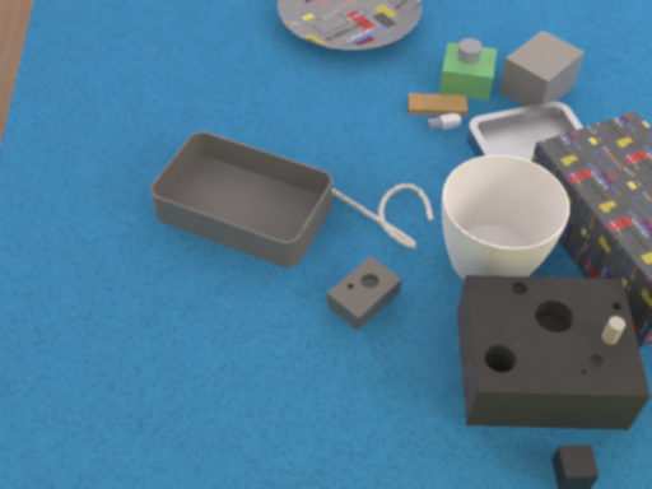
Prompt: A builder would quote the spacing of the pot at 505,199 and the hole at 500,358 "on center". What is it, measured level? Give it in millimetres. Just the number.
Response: 158

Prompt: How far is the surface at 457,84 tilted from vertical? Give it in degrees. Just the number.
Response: 0

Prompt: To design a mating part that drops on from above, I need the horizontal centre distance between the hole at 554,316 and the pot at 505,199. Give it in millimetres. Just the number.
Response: 118

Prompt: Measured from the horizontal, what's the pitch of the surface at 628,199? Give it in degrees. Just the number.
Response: 0

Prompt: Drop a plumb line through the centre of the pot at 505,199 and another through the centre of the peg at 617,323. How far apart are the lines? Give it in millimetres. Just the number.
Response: 155

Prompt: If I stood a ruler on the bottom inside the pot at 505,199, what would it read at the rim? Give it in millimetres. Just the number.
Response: 87

